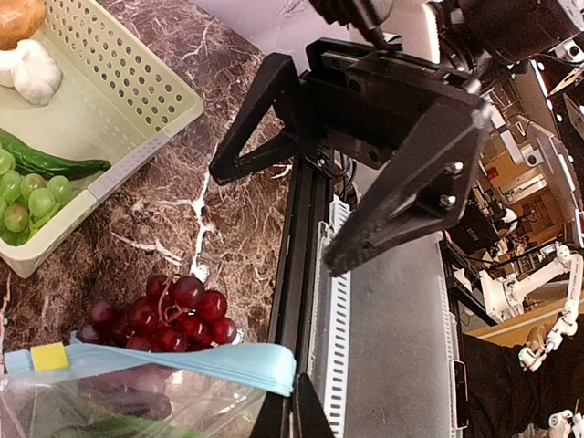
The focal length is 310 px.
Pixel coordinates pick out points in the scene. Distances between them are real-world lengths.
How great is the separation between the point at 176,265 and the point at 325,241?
221 millimetres

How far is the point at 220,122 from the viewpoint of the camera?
0.397 m

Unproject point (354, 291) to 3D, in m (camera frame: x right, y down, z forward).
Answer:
(0.100, 0.101, 0.429)

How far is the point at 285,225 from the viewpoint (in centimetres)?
39.3

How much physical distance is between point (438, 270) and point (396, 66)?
674 millimetres

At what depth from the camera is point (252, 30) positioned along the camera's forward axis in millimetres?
594

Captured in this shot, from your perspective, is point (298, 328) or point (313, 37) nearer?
point (298, 328)

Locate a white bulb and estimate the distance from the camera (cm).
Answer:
[32,68], 20.3 cm

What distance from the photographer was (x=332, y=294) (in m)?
0.398

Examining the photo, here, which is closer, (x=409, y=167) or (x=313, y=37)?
(x=409, y=167)

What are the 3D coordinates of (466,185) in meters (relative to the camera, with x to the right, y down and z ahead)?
(0.079, -0.015, 0.119)

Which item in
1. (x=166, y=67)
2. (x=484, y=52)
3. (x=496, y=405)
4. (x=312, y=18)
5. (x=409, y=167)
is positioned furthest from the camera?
(x=496, y=405)

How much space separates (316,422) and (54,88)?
13.51 inches

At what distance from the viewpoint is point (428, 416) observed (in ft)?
1.393

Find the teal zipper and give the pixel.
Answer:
(183, 360)

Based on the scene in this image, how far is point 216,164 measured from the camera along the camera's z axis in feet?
0.515

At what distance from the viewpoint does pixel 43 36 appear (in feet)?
0.810

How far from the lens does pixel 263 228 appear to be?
0.367m

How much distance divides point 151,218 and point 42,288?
0.399 feet
